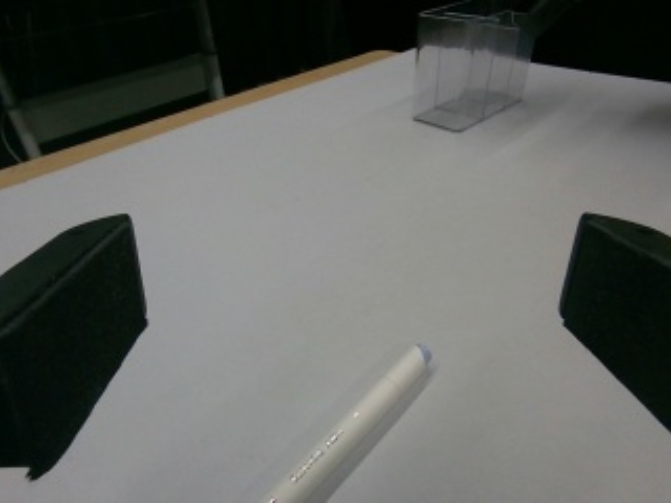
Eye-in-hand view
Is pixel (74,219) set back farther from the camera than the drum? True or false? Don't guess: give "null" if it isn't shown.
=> null
Where in the image do you see the box, and how far from the camera (in centimetres)? Don't guess: give "null" if it isn't shown.
=> (472,63), 43 centimetres
Can you estimate how far pixel (36,279) is from pixel (233,202)? A rough figure will do.
=> 31 centimetres
Camera-to-pixel (372,286) range? A rough figure will do.
=> 28 centimetres
